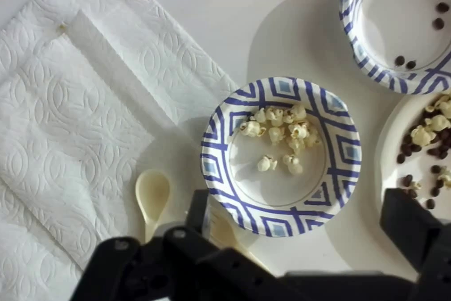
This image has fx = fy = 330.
1. What's the depth of the blue-patterned bowl located at column 280, row 203 in this frame, in cm? Number only.
33.7
2. How far does the spoon located at column 153, row 185 lie from the point of view of this shot, in cm? Number only.
34.0
3. How wide is the blue-patterned bowl located at column 280, row 203, so I know how far to open the claw, in cm? Number only.
14.7
